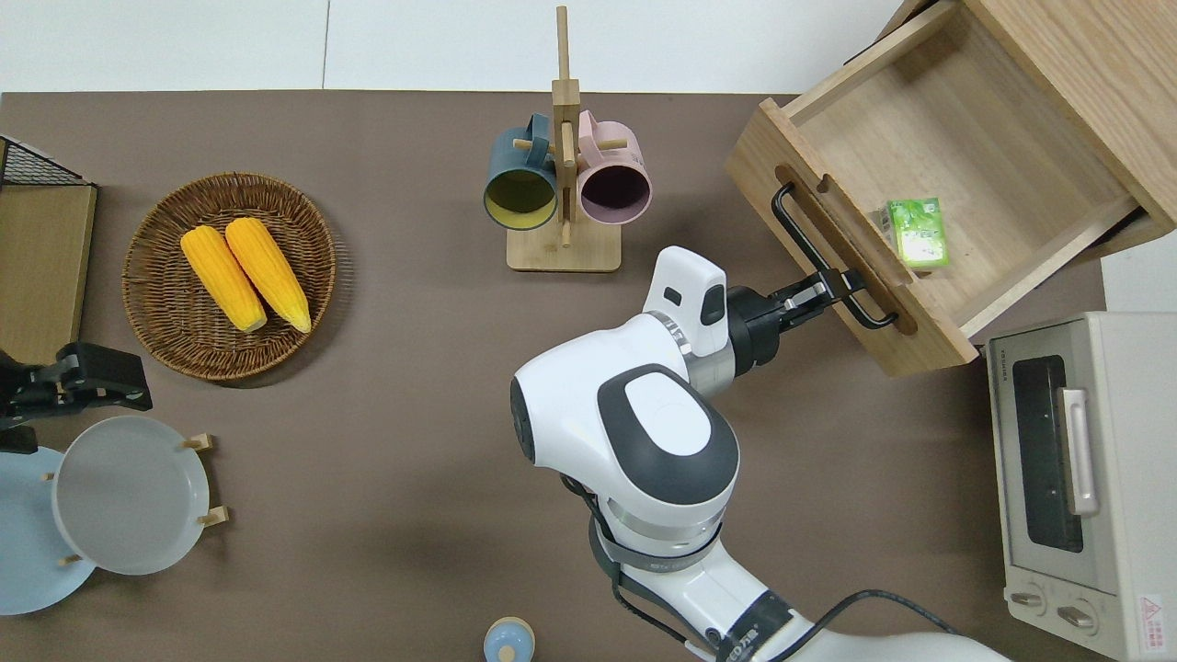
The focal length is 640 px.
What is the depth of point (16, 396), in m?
0.418
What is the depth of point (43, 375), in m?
0.427
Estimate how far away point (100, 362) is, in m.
0.445
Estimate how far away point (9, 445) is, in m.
0.487
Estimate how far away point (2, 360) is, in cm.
40.4
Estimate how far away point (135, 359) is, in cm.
48.0
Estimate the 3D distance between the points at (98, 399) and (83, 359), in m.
0.049
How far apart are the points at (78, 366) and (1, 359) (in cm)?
3.9
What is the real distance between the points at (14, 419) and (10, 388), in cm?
3.9
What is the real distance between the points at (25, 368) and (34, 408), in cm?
3.3
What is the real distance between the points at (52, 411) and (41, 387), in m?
0.028
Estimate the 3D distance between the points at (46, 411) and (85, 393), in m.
0.026
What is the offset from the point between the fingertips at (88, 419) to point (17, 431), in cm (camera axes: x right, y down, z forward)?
-4.1, 0.7, -2.0
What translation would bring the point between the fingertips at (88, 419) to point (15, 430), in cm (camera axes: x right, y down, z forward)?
-4.1, 0.6, -2.0
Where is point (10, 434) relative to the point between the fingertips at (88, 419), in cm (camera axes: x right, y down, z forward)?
-3.9, 0.8, -2.6
